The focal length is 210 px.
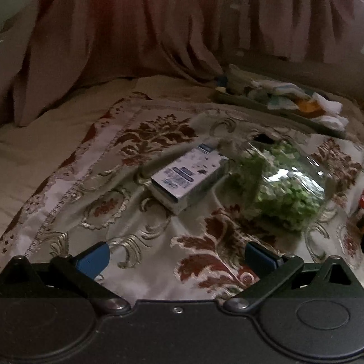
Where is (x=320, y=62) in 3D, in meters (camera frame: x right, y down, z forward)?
(0.500, -0.435, 0.543)

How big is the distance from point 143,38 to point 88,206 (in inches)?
21.41

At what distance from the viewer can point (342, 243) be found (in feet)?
0.795

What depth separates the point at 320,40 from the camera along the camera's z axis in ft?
1.554

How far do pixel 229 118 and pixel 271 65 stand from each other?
1.310 feet

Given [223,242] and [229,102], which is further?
[229,102]

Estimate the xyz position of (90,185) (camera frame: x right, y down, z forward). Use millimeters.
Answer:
(-132, 5, 282)

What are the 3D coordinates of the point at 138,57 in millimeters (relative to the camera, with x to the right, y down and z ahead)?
(-135, -394, 571)

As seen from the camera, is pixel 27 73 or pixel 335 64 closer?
pixel 27 73

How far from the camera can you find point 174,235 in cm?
24.7

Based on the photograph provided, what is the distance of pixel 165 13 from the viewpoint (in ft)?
1.483

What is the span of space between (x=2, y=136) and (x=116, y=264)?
0.482m

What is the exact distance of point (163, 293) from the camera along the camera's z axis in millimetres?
193

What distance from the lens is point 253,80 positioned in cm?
43.5

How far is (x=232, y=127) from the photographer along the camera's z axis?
1.328ft

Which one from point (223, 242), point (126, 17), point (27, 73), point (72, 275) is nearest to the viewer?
point (72, 275)

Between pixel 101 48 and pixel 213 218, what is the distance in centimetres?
59.1

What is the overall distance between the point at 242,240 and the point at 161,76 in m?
0.514

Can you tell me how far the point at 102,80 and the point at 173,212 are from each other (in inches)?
20.69

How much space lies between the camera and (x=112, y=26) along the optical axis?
48.3 centimetres

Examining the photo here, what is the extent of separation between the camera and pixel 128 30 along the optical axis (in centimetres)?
50.5

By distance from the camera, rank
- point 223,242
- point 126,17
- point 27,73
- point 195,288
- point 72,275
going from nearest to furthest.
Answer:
point 72,275, point 195,288, point 223,242, point 27,73, point 126,17

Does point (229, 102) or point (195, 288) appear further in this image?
point (229, 102)
